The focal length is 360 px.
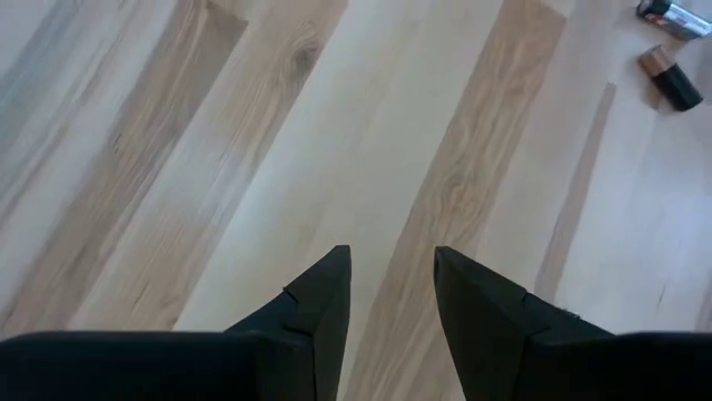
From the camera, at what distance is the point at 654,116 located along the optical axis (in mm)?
251

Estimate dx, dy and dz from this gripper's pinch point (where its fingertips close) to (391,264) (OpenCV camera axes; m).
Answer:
(0.008, 0.015, 0.098)

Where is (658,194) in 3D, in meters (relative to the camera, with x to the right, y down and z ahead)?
(0.206, -0.007, 0.245)

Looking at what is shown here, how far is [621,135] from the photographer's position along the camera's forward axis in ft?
0.802

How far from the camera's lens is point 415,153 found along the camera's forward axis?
21.7 cm

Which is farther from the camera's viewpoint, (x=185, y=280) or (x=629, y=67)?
(x=629, y=67)

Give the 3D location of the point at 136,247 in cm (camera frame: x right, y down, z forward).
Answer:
(-11.5, 2.2, 18.4)

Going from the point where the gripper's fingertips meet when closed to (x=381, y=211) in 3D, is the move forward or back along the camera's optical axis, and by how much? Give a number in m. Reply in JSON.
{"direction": "forward", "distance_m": 0.100}

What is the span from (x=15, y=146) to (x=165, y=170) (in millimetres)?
71

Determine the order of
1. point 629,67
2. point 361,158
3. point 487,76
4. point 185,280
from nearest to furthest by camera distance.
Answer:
point 185,280
point 361,158
point 487,76
point 629,67

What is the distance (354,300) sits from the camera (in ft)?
0.663

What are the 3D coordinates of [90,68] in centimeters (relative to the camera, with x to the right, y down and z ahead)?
(-14.2, -7.2, 18.8)

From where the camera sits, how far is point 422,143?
8.58 inches

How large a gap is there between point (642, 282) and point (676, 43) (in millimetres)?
176

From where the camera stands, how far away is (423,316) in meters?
0.208

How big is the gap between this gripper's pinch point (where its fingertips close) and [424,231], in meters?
0.108

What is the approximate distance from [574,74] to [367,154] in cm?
15.7

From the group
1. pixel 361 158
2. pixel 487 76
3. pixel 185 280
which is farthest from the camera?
pixel 487 76

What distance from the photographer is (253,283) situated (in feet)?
0.633

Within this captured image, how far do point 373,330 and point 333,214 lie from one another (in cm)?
6.9

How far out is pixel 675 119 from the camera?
0.254 metres

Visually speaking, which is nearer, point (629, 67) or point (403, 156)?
point (403, 156)

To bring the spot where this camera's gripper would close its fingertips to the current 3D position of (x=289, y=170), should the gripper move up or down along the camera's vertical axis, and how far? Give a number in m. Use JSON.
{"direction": "up", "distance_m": 0.038}

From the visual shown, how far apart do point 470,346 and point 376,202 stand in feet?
0.442

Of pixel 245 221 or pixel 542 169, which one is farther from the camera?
pixel 542 169

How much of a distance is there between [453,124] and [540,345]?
0.185m

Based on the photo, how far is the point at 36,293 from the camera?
0.174 m
